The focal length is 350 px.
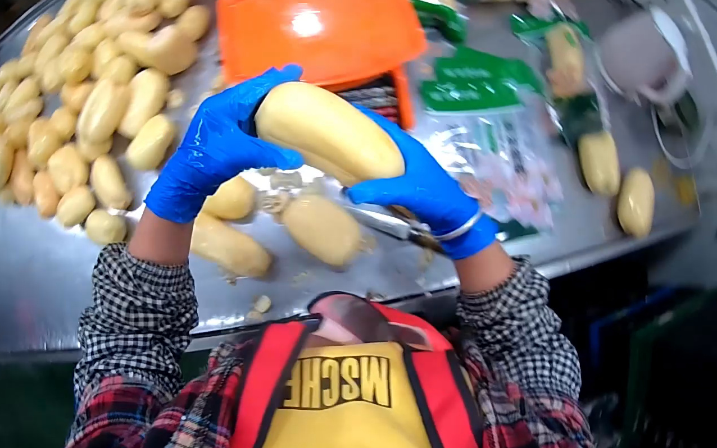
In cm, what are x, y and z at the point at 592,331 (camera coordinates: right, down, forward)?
(61.3, 25.0, 70.8)

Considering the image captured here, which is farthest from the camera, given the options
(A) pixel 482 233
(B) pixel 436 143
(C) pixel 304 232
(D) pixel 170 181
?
(B) pixel 436 143

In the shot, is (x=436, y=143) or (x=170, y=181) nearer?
(x=170, y=181)

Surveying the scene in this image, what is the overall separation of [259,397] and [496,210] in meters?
0.50

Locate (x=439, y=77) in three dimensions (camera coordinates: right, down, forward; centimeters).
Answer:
(15.1, -26.5, 57.4)

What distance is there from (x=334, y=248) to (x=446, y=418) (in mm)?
346

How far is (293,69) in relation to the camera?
1.007ft

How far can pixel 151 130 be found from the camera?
51.2cm

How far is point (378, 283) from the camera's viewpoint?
0.54m

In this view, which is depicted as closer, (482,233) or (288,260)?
(482,233)

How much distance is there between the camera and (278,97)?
0.916 feet

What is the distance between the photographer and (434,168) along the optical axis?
32.5cm

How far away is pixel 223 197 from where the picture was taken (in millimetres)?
497

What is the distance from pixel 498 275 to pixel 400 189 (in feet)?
0.44

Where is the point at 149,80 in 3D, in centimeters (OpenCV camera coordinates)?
(-37.6, -28.1, 52.2)

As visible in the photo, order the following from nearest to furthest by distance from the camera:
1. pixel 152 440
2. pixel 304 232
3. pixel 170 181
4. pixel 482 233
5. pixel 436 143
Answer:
1. pixel 152 440
2. pixel 170 181
3. pixel 482 233
4. pixel 304 232
5. pixel 436 143

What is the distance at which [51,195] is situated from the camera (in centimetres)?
49.8

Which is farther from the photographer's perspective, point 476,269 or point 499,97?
point 499,97

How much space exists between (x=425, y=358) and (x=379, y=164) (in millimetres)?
166

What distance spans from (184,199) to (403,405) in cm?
24.9

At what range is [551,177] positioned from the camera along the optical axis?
570 mm

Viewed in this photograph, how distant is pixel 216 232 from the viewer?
1.605 feet

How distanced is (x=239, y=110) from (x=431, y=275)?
1.309 ft
